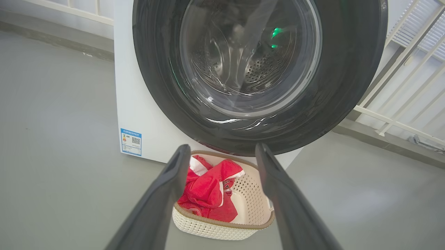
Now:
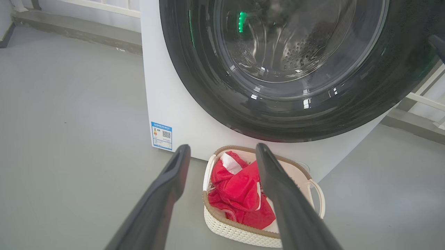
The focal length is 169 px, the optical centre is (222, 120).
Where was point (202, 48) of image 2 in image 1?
[171, 64]
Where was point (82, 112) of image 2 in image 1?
[44, 119]
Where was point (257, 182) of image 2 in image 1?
[220, 182]
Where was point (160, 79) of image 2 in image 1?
[131, 89]
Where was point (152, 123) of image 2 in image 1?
[121, 129]
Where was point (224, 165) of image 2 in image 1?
[191, 168]
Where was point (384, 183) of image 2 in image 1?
[332, 181]
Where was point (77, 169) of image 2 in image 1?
[39, 177]
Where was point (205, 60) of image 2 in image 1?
[173, 74]
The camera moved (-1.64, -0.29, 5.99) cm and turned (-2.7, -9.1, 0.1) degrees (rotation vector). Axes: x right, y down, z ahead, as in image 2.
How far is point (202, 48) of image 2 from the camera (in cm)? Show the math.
Match in image 1: (171, 64)
Lens distortion: small
Without the rotation = (171, 64) rotated by (2.7, 9.1, -0.1) degrees = (198, 57)
Disparity in y = 57 - 48 = 9 px, too small to triangulate
Depth by eye ≈ 35.7 cm
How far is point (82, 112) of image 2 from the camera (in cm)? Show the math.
Match in image 1: (44, 119)
Lens distortion: too large to triangulate
Depth by eye ≈ 69.8 cm
